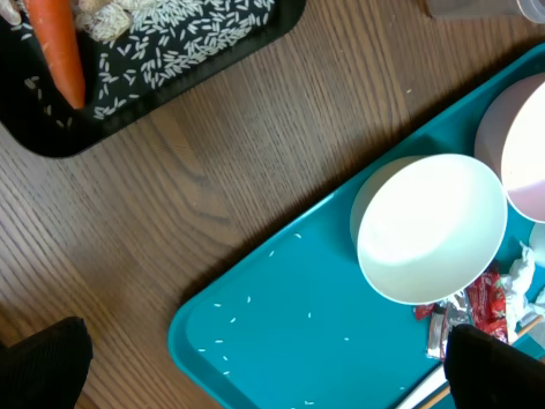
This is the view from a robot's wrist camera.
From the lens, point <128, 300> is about 29.8 centimeters away.
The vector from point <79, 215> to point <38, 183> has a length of 3.4 centimeters.
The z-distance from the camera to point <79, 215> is 26.8 centimeters.
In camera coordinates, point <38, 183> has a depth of 25.5 centimeters.
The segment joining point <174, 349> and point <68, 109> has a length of 19.6 centimeters.
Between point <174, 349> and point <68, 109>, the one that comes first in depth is point <68, 109>.
